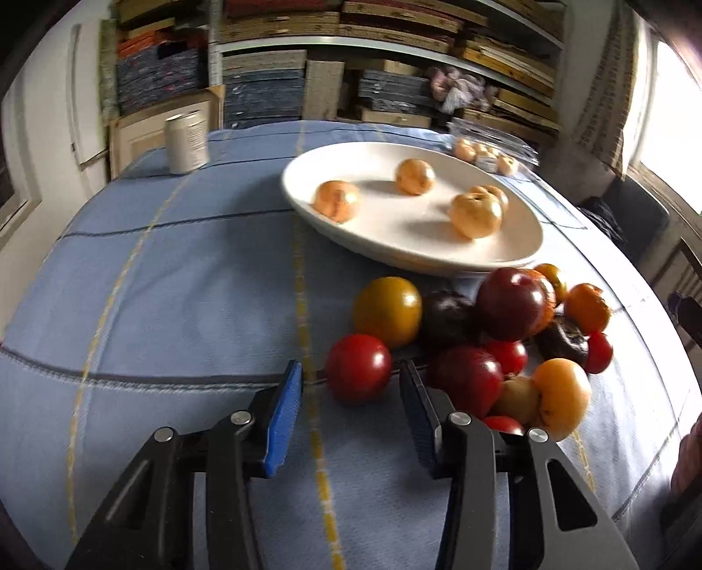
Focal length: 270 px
How much farther into the scene does the white oval plate @ x=518, y=245 lie than the dark red plum @ x=511, y=303? I need it in centimetres. Leave out the unit.
=> 9.7
Which of the spot at pixel x=231, y=354 and the red tomato @ x=358, y=367 is at the greater distance from the camera?
=> spot at pixel x=231, y=354
The yellow-orange fruit @ x=387, y=310 or the drink can @ x=187, y=143, which one's closer?
=> yellow-orange fruit
For this image, determine the depth of the spot at pixel x=128, y=265. I need it in centimetres. Leave out the unit.
=> 17.4
which one is more distant the spot at pixel x=392, y=151 or the spot at pixel x=372, y=111
=> spot at pixel x=372, y=111
Let me know the depth of the spot at pixel x=342, y=388. I need it in centimetres. Leave out the unit.
=> 11.3
Report the depth value at the spot at pixel x=135, y=380. I need it in centimetres. Leave out the unit.
=> 11.5
How far away does the spot at pixel x=317, y=422 sit from the point where this was shot? I need it in centimetres. Leave out the unit.
=> 11.9
